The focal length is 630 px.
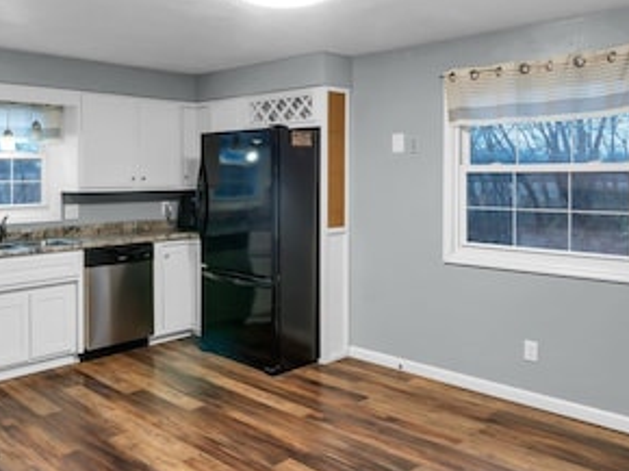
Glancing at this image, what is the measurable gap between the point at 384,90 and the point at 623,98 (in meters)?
1.53

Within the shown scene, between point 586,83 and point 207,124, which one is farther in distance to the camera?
point 207,124

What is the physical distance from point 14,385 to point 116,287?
0.97m

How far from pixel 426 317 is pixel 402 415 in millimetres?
832

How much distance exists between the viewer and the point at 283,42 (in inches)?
162

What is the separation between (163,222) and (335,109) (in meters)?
1.98

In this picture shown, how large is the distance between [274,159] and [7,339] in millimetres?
2170

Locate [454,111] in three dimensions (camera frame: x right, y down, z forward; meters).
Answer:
(0.87, -0.81, 4.11)

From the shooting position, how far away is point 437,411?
3838 mm

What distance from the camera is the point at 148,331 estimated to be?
4840 millimetres

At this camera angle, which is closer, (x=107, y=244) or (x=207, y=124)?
(x=107, y=244)

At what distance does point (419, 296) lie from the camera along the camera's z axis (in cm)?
441

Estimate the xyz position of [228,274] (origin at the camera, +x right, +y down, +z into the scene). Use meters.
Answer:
(-0.67, 0.28, 4.75)

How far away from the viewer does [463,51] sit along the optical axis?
13.4 ft

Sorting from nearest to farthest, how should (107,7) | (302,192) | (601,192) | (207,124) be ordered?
(107,7) < (601,192) < (302,192) < (207,124)

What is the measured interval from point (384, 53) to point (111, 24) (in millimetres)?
1946

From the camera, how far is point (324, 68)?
4.42 metres

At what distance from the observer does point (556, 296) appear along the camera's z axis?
3.83 m

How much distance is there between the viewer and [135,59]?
4.64m

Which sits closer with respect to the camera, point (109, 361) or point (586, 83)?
point (586, 83)

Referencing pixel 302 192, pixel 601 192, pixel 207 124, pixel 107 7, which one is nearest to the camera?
pixel 107 7

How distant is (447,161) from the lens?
13.7 ft

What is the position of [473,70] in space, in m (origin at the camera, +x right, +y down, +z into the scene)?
(0.97, -1.04, 3.98)
